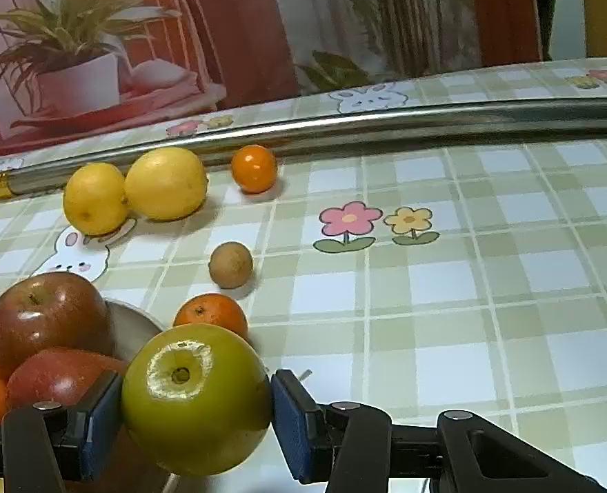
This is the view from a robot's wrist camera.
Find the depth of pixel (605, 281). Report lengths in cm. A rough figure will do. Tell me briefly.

Seen from the camera, pixel (605, 281) lies at a depth of 25 cm.

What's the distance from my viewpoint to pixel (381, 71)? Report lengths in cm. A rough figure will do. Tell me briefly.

From the viewpoint of this photo, pixel (381, 71) is 75 cm away.

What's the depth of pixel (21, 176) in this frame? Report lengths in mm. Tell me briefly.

From the lens, pixel (21, 176) is about 486 mm away.

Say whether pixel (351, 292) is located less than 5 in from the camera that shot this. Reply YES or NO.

NO

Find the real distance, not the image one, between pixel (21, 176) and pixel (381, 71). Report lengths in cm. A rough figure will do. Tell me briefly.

The 3D distance between pixel (21, 176) and pixel (381, 71) comes to 53 cm.

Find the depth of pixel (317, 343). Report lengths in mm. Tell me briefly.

The depth of pixel (317, 343) is 261 mm.

